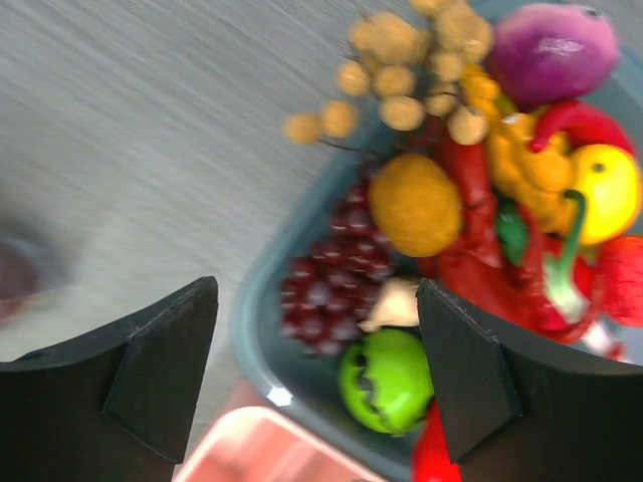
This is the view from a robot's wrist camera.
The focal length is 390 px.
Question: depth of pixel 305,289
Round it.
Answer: About 0.30 metres

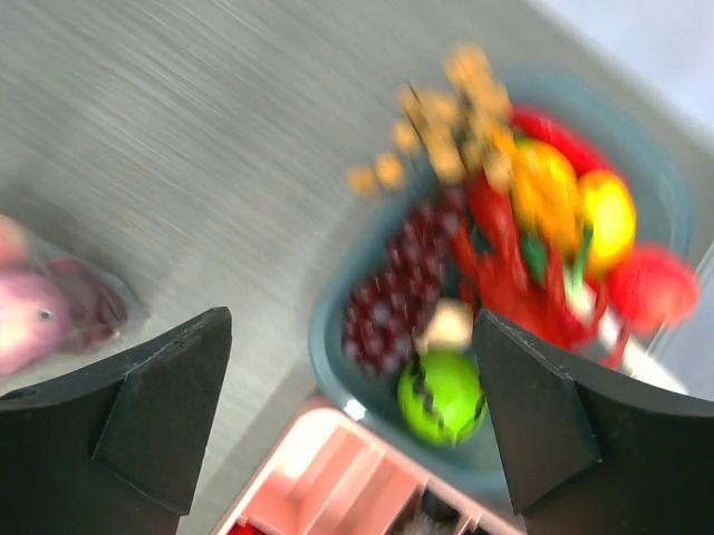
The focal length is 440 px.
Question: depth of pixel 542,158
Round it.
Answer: About 0.37 metres

